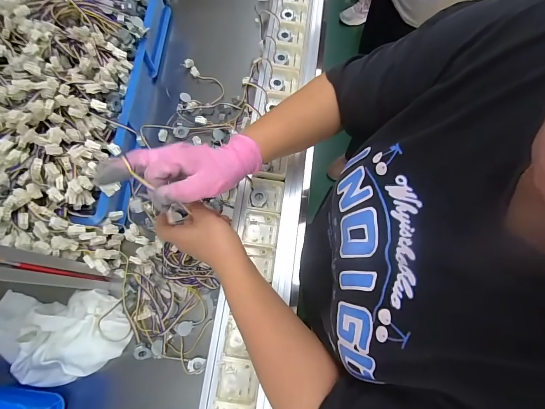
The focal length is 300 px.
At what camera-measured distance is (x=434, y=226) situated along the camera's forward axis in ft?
0.75

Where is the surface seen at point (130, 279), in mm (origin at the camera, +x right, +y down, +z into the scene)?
(-265, 141, 564)

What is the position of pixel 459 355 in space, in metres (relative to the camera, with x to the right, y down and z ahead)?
(0.111, 0.089, 0.179)

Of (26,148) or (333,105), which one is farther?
(26,148)

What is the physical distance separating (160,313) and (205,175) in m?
0.33

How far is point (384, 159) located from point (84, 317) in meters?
0.56

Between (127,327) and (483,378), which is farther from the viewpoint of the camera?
(127,327)

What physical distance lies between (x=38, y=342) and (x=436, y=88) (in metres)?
0.68

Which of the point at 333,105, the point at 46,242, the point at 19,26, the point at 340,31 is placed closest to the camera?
the point at 333,105

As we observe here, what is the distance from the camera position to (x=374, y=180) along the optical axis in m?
0.29

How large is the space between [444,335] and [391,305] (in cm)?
4.8

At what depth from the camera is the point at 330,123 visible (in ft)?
1.26

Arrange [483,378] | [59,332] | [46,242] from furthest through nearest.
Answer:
1. [59,332]
2. [46,242]
3. [483,378]

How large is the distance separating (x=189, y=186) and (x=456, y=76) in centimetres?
25.8

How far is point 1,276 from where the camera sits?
357mm

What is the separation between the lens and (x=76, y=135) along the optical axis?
50.9 cm

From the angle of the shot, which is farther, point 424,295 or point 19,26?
point 19,26

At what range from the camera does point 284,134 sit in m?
0.38

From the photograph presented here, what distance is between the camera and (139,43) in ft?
2.07

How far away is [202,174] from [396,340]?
236 mm

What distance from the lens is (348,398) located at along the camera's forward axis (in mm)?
257

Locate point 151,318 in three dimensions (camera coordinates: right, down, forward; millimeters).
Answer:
(-213, 202, 531)

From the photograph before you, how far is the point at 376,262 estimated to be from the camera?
26.3cm
